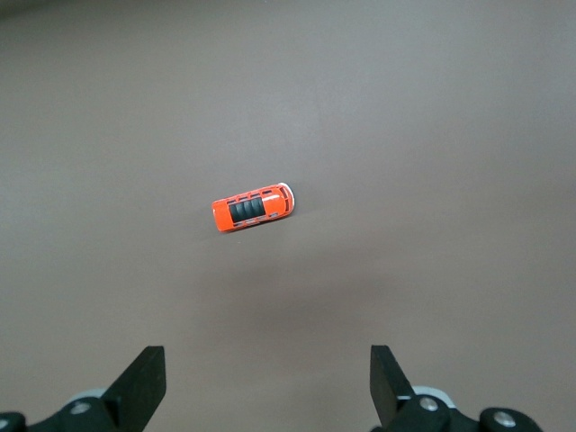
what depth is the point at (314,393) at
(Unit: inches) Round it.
23 inches
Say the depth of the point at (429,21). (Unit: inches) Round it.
21 inches
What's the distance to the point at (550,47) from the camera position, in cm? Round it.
52 centimeters
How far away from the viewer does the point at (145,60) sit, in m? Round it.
0.54 meters
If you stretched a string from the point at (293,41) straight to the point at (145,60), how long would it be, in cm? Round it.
23 centimeters
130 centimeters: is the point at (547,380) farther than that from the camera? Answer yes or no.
no
